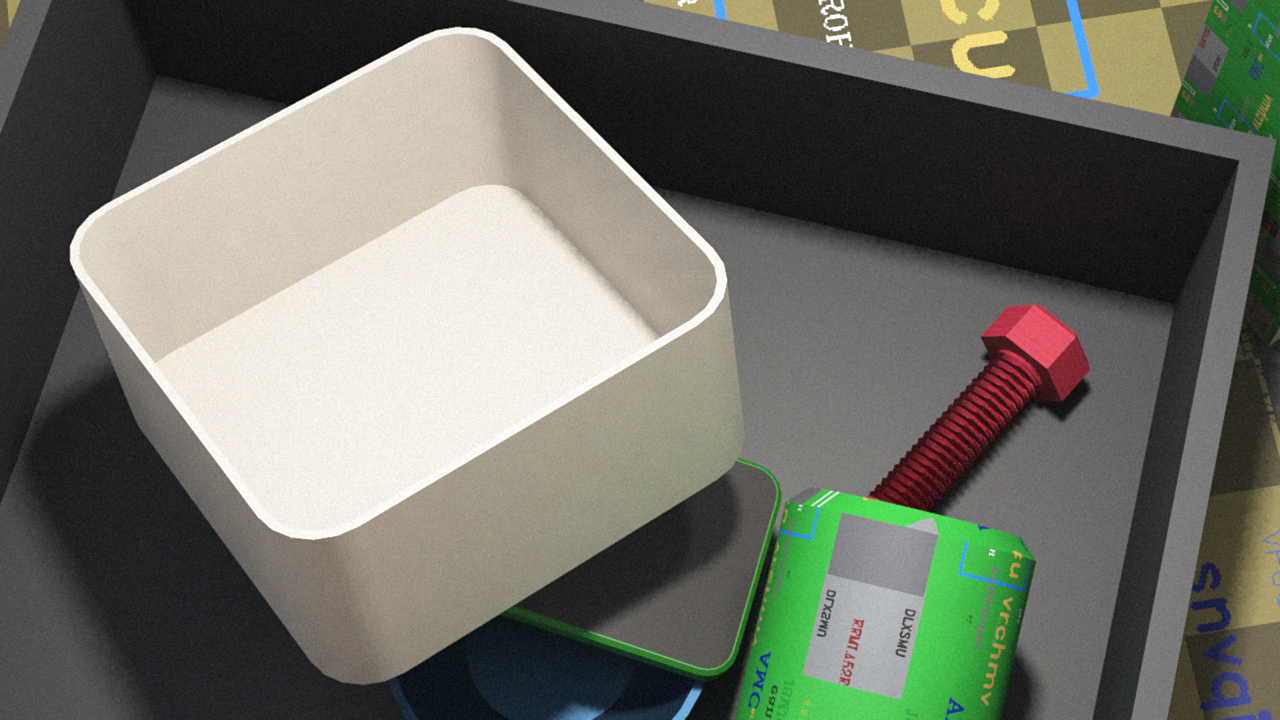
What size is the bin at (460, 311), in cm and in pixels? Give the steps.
True size ≈ 17.3 cm
Opposite edges: (181, 484), (654, 191)
Size in the image = sqrt((654 - 181)^2 + (484 - 191)^2) = 556 px
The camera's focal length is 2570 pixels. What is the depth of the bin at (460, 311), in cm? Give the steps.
Depth = focal length * true size / size in the image = 2570 * 17.3 / 556 = 80.0 cm
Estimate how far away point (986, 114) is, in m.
0.814
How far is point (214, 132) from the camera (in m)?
0.942
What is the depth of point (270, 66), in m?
0.919
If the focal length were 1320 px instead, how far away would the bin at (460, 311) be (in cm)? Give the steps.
Depth = focal length * true size / size in the image = 1320 * 17.3 / 556 = 41.1 cm
